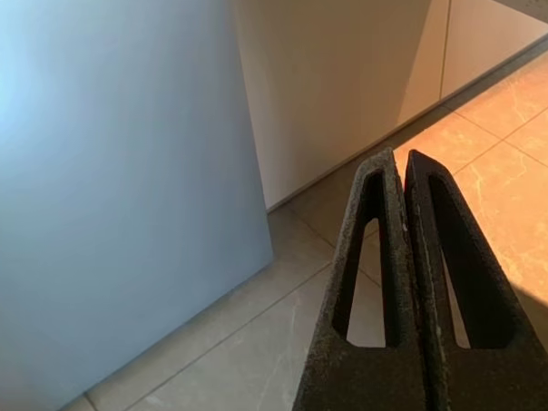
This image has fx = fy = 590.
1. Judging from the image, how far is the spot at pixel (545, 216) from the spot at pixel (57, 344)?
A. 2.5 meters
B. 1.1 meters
B
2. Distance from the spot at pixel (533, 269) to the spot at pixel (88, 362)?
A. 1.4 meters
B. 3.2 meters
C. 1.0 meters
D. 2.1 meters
C
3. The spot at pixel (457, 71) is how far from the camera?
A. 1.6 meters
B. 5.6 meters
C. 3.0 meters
A
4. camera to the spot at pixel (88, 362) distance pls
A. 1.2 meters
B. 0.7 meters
A
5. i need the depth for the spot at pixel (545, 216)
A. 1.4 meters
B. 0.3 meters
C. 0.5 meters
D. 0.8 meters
A
